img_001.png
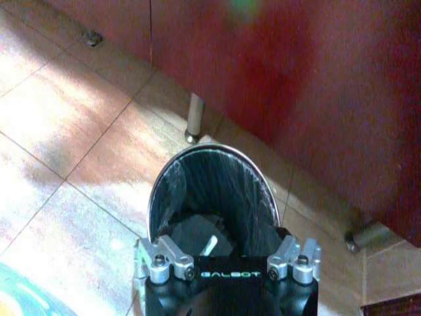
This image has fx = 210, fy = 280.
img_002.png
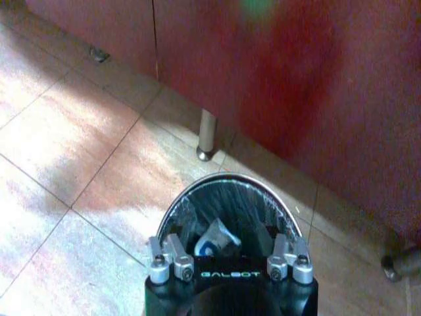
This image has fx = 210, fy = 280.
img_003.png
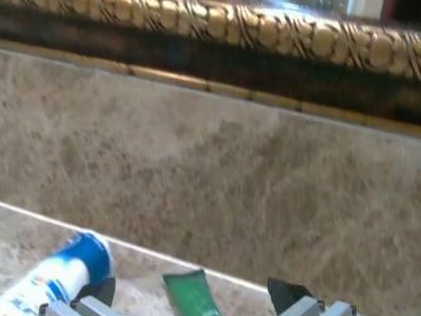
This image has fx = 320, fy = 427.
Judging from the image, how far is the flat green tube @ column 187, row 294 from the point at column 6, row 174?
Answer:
0.222 m
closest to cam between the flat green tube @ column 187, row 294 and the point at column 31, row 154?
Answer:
the flat green tube @ column 187, row 294
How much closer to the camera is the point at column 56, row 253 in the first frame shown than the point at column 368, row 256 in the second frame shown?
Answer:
0.091 m
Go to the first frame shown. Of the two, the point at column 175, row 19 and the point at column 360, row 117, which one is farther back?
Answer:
the point at column 175, row 19
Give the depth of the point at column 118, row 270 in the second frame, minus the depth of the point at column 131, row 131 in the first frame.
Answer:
-0.195 m
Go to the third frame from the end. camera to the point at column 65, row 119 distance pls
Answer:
0.683 m
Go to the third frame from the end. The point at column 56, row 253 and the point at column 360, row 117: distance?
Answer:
0.717 m
